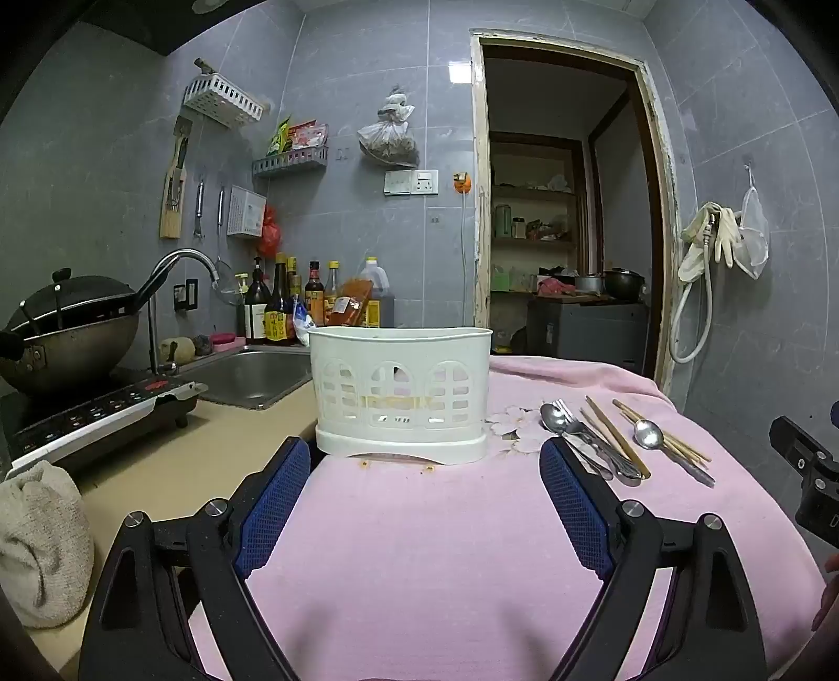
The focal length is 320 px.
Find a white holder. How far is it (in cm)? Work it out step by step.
Pixel: (401, 396)
Edge pixels: (315, 396), (487, 396)
Apparent span = 487 - 315 = 172 px
True span ≈ 17.5 cm
Depth = focal length × true span / apparent span = 320 × 17.5 / 172 = 32.6 cm
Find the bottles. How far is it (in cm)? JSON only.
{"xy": [273, 309], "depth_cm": 83.8}
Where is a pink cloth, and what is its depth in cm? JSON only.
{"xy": [420, 550], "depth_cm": 18.5}
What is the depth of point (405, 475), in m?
0.285
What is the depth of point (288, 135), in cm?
86.8
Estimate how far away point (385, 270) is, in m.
0.992
